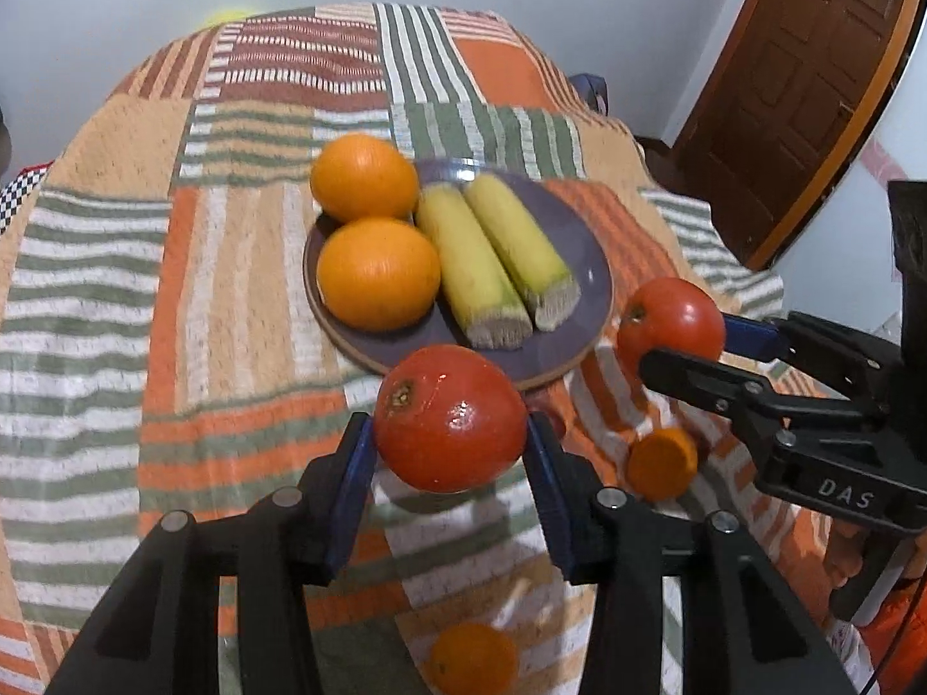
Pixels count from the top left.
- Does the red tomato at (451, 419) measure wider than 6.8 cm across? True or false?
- False
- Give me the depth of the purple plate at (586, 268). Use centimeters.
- 24.8 cm
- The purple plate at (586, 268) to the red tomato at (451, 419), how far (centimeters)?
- 18.3 cm
